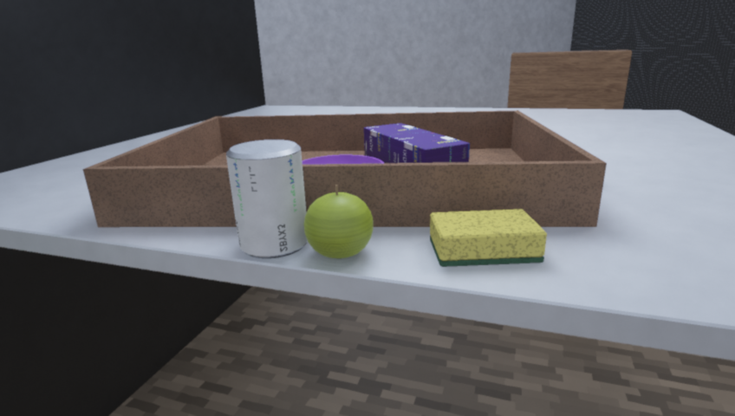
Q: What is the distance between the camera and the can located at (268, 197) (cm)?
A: About 43.3 cm
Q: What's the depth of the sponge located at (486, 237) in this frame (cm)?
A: About 42.0 cm
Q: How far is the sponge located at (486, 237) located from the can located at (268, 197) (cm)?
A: About 21.2 cm
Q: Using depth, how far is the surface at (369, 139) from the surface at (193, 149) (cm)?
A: About 31.4 cm
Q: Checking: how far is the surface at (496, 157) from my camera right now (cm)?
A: About 81.1 cm
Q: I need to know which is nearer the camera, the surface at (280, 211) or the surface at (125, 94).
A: The surface at (280, 211)
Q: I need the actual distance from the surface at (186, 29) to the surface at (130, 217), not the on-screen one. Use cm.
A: About 89.8 cm
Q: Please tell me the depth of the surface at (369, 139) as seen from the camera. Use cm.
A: About 75.1 cm
